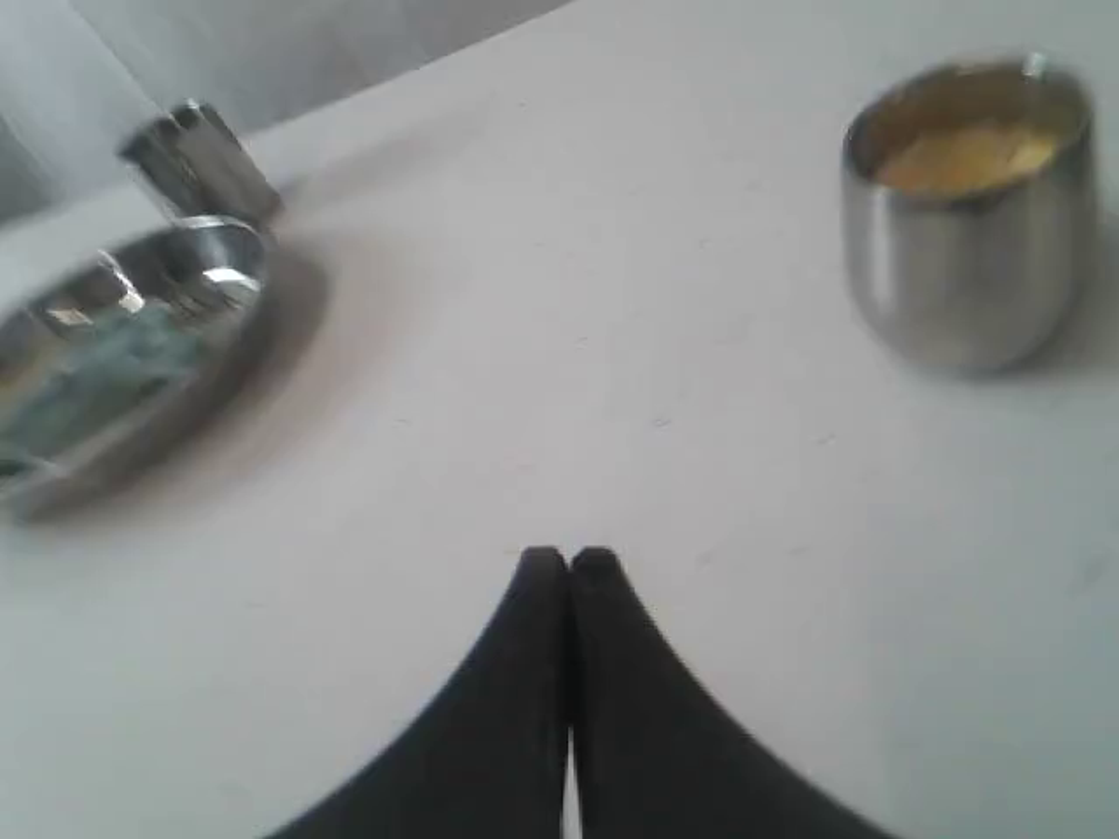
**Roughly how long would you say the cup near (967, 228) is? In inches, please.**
4.0 in.

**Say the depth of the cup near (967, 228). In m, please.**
0.241 m.

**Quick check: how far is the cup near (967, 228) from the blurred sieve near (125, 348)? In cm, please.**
43.1 cm.

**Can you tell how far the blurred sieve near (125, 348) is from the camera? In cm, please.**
48.5 cm.

